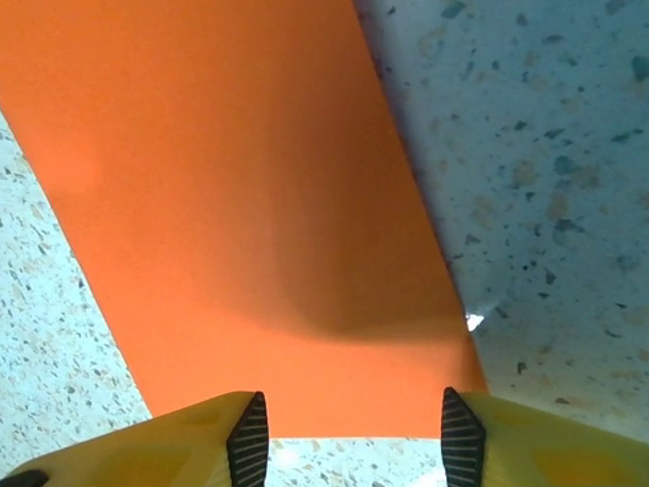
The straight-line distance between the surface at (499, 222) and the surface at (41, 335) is 149mm.
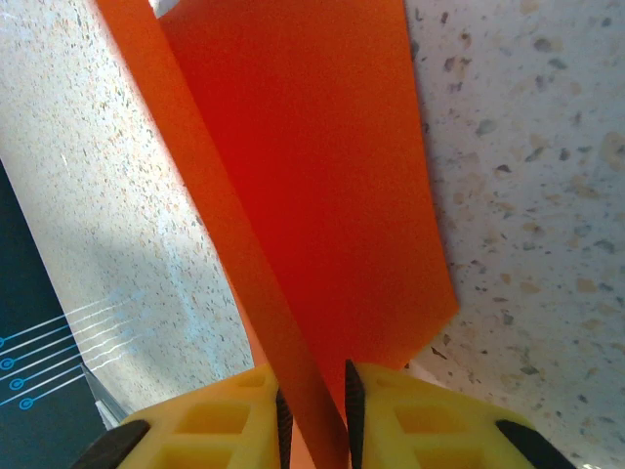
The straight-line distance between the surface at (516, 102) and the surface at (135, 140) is 168mm.
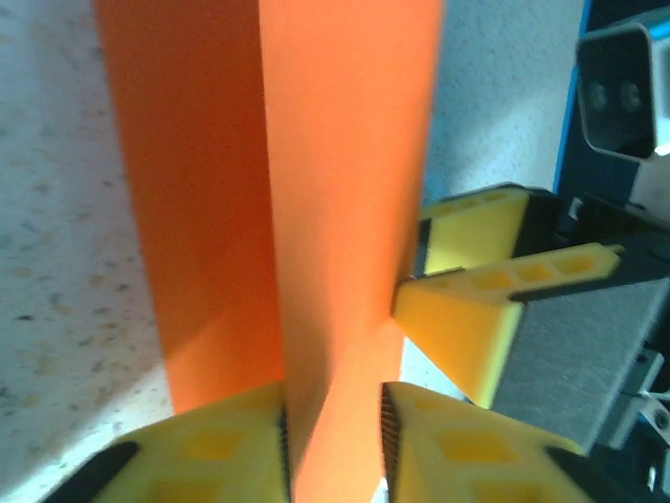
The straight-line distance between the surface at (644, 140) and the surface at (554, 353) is 78mm.
